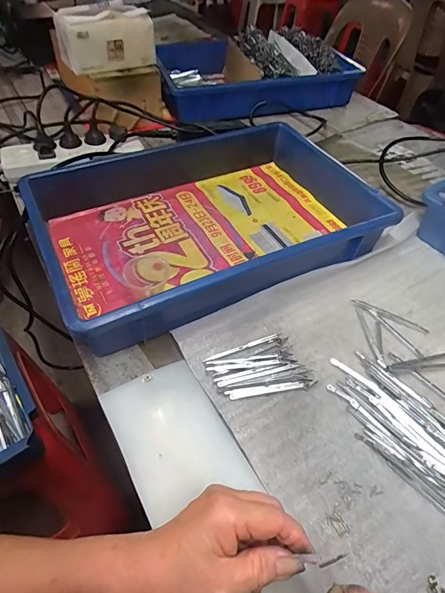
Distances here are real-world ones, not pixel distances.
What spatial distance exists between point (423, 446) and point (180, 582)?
0.800ft

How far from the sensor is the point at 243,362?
402 millimetres

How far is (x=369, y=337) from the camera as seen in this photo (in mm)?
440

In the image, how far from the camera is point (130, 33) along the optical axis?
2.065 feet

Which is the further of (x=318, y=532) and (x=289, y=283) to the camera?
(x=289, y=283)

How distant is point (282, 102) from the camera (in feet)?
2.60

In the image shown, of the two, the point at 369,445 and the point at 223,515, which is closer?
the point at 223,515

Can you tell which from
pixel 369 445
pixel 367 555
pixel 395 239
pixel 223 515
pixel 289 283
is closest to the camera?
pixel 223 515

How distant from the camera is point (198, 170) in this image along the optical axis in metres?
0.61

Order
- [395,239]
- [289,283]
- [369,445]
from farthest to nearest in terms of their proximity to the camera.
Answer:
[395,239]
[289,283]
[369,445]

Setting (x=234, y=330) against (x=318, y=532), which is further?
(x=234, y=330)

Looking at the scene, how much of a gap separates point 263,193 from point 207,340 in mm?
305

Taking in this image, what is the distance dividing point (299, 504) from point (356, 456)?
0.236ft

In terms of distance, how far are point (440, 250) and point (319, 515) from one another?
0.40 meters

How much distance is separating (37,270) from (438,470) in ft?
4.22

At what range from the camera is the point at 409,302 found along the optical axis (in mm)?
481

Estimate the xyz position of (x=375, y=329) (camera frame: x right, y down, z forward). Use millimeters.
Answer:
(181, 39, 447)

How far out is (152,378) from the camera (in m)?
0.38

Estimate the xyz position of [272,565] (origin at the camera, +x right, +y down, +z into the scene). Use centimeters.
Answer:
(3.1, 17.0, 23.9)

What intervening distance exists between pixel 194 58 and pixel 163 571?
104.9 cm

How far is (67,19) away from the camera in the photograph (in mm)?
546

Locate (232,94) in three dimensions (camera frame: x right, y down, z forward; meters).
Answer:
(0.020, -0.404, 0.751)

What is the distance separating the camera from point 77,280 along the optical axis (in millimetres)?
466
